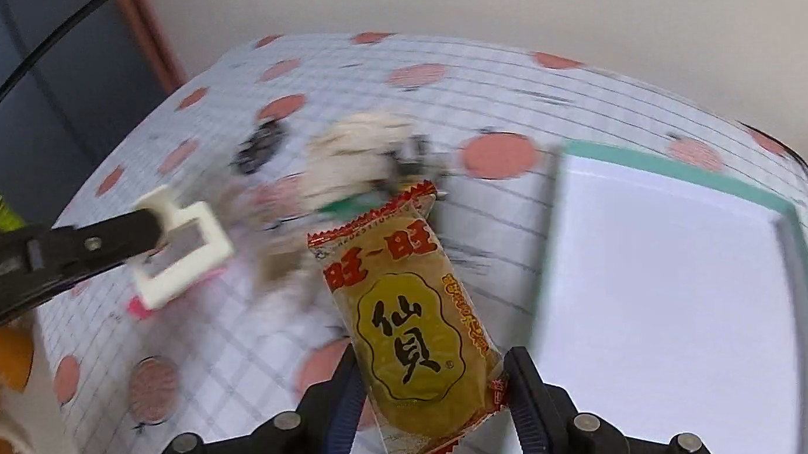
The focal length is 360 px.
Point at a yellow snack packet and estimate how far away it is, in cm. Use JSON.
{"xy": [427, 357], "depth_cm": 10.2}
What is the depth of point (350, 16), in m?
0.546
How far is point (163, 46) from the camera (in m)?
1.013
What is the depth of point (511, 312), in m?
0.216
